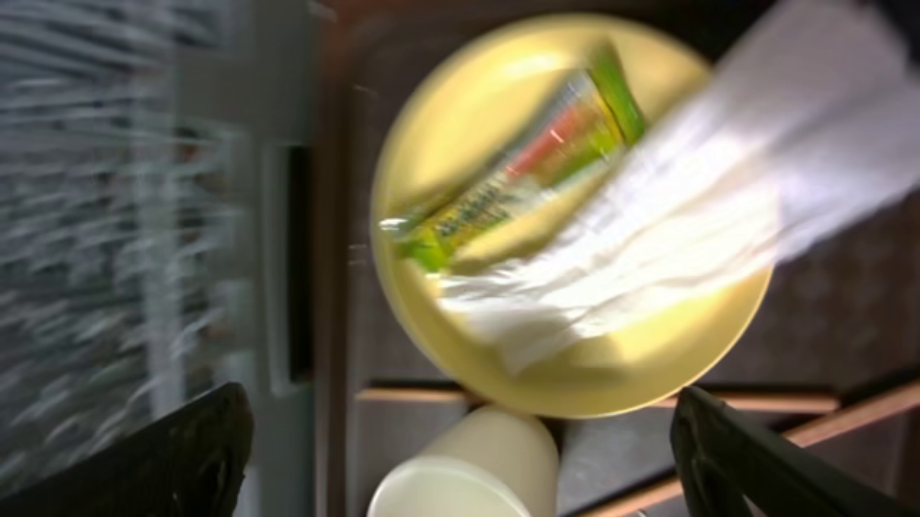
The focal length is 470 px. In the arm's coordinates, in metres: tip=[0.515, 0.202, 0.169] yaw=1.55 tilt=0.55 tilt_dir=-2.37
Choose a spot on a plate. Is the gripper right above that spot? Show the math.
Plate: at (577, 352)
Spot straight below the gripper: (581, 309)
Offset right in the picture ~ -0.004 m
Offset up in the picture ~ -0.024 m
Picture right, in the arm's axes = (cos(yaw), sin(yaw)) = (cos(1.55), sin(1.55)) = (0.021, 1.000)
Picture up, in the arm's axes = (-sin(yaw), cos(yaw)) = (-1.000, 0.021)
Move = offset right * picture right + offset up * picture up = -0.004 * (0.021, 1.000) + (-0.024) * (-1.000, 0.021) = (0.024, -0.005) m
Goal = tip + move = (0.515, 0.202) + (0.024, -0.005) = (0.539, 0.197) m
Length of the move = sqrt(0.024**2 + (-0.005)**2) = 0.025 m
Lined up (within 0.02 m)? 0.025 >= 0.02, so no
